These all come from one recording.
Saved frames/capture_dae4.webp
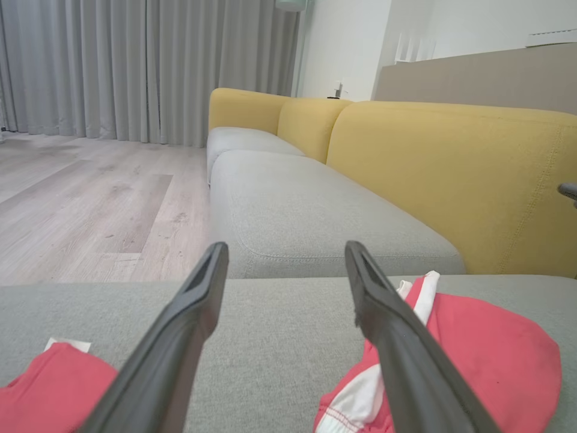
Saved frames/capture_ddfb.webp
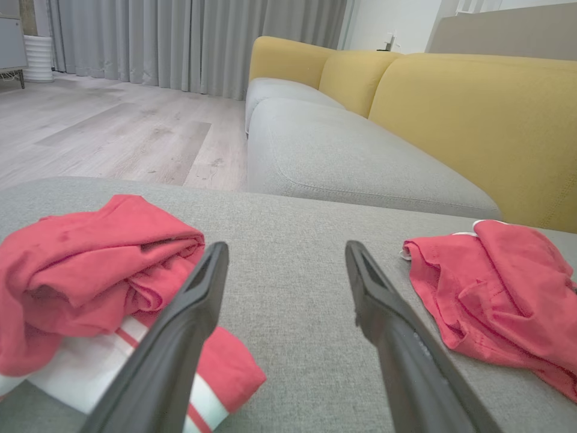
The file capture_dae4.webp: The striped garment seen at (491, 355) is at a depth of 25 cm.
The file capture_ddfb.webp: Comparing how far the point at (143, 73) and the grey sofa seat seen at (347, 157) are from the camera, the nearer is the grey sofa seat seen at (347, 157).
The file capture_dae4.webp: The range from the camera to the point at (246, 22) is 315 cm.
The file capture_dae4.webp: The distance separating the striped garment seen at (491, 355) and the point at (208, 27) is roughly 364 cm.
